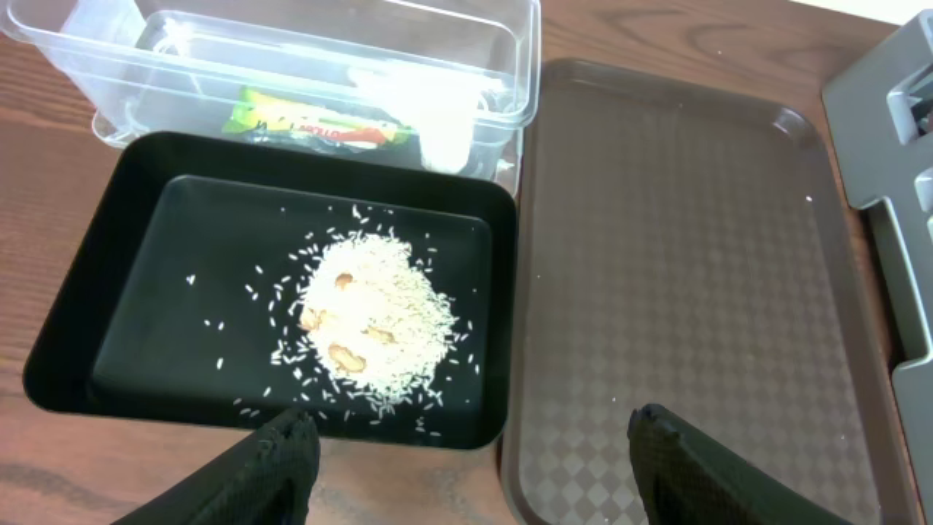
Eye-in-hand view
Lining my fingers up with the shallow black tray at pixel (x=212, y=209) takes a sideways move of 7 inches to the left.
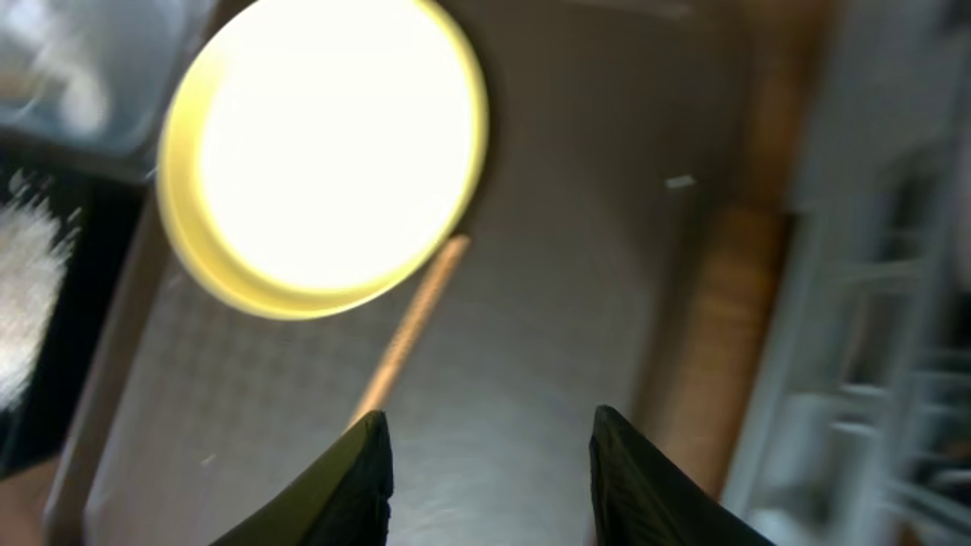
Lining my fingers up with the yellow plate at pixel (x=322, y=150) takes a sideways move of 4 inches to the left.
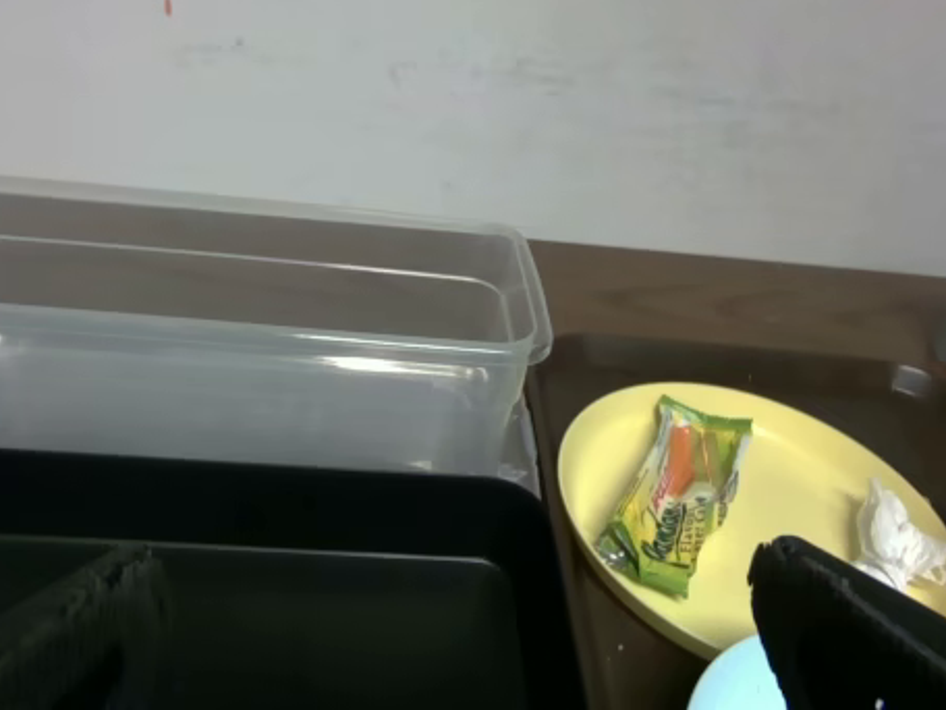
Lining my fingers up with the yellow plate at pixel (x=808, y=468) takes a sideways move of 8 inches to the right.
